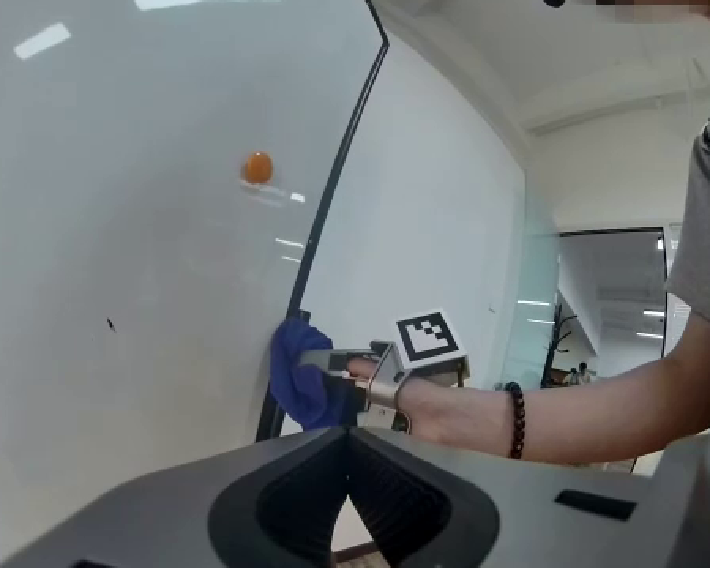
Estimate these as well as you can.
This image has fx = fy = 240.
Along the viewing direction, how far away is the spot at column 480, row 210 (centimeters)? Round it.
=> 117 centimeters
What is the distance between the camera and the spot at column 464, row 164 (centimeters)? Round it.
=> 112 centimeters
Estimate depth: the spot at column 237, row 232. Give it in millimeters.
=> 223 millimeters
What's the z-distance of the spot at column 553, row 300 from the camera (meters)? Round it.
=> 1.72 meters
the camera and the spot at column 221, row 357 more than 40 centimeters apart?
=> no
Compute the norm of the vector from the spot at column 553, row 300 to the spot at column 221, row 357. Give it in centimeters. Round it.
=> 239 centimeters
